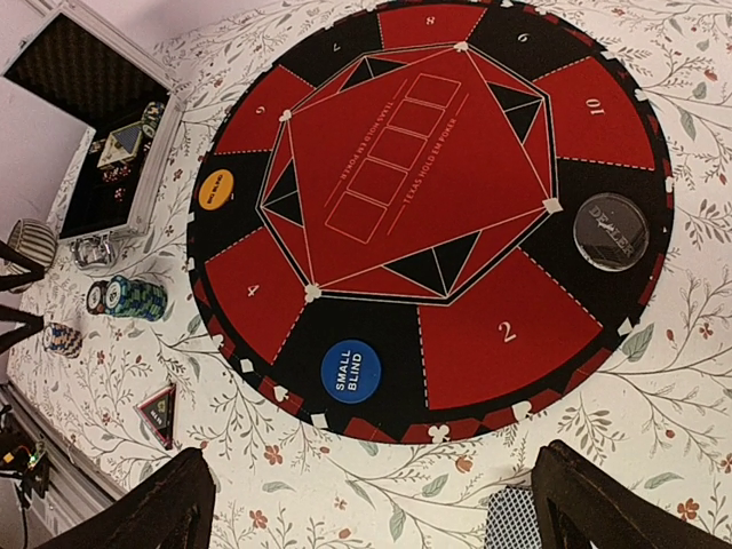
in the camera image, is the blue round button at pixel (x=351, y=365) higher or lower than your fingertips Higher
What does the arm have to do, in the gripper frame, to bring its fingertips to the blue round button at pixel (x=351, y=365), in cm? left 1.3, down 9.8, forward 16.8
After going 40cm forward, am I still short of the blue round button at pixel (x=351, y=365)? No
